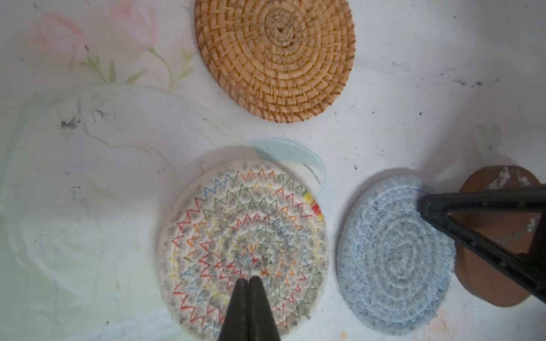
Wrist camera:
Between the surface at (338, 83) and the surface at (422, 143), the lens is nearest to the surface at (338, 83).
Between the surface at (441, 236) and the surface at (175, 274), the one more in the foreground is the surface at (175, 274).
The z-distance from the camera to the surface at (522, 101) is 235 mm.
A straight line from the surface at (338, 83) to the surface at (395, 280) would be 138 mm long.
Between the surface at (522, 101) and the surface at (441, 236), the distance is 152 mm.
Along the camera's viewing axis, the surface at (195, 324) is 130 mm out.
